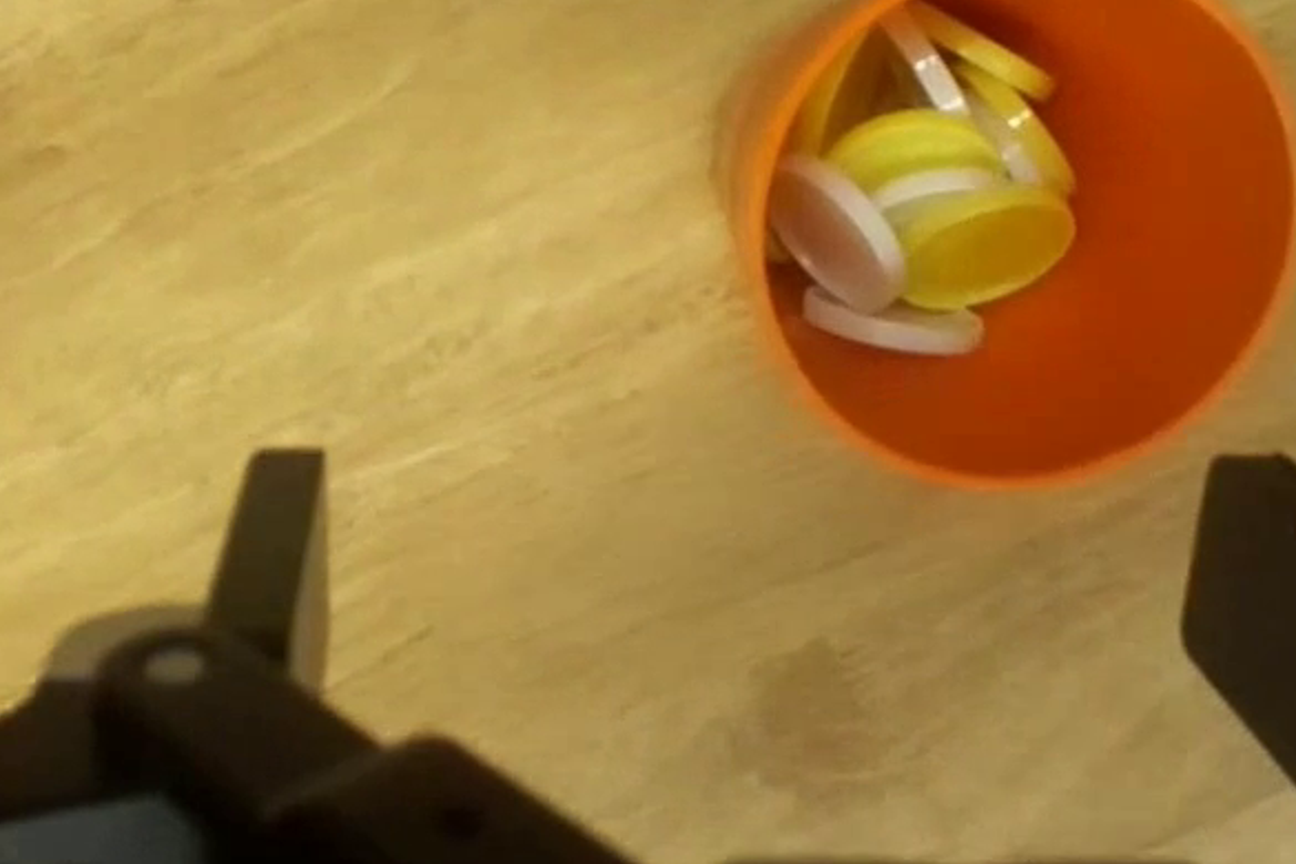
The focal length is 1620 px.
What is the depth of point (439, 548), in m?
0.331
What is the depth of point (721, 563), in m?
0.331
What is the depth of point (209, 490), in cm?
32.9
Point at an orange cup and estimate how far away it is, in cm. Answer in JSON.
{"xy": [1126, 335], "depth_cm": 25.3}
